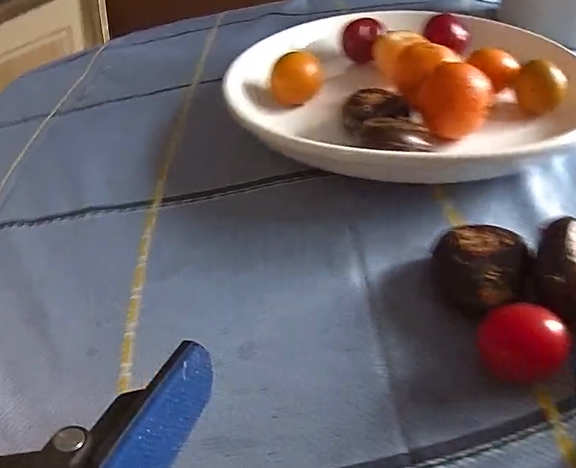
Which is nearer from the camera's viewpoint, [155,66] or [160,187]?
[160,187]

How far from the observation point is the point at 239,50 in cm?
42.0

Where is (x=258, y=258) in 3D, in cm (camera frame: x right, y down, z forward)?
(-1.4, 1.1, 20.8)

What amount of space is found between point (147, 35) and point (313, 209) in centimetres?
43.2

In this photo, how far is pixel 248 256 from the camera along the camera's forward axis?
0.210m

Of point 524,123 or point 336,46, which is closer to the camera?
point 524,123

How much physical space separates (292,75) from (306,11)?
0.272 metres

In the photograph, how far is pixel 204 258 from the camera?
21.4 cm

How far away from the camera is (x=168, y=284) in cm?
20.5

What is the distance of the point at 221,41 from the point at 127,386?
1.266 ft

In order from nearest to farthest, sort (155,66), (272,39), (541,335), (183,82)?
(541,335) < (272,39) < (183,82) < (155,66)

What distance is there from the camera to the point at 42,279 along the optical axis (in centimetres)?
22.2

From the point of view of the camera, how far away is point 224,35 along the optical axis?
464mm

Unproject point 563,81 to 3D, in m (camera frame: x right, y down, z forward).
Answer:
(0.170, -0.099, 0.231)

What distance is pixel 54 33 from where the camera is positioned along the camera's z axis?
3.128 ft

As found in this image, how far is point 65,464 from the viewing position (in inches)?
2.63

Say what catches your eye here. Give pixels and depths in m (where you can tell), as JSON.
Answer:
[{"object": "red tomato", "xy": [523, 343], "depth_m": 0.127}, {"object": "white plate", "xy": [283, 121]}, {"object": "worktop", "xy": [181, 267], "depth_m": 0.212}]

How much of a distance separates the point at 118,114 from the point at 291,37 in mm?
160
